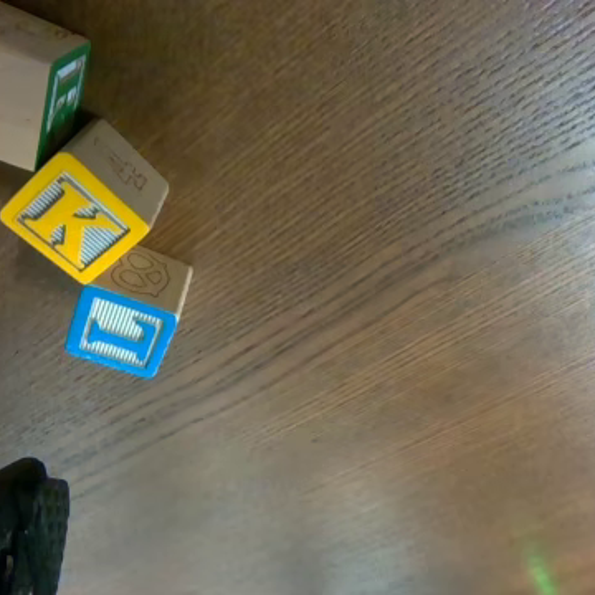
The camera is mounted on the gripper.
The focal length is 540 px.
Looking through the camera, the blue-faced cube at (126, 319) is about 0.167 m away.
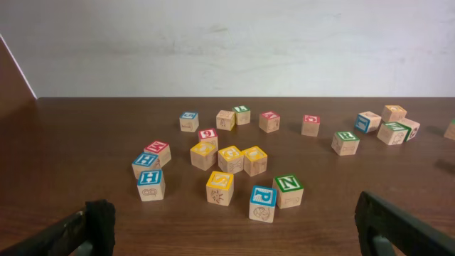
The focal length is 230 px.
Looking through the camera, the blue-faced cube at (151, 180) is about 0.306 m away.
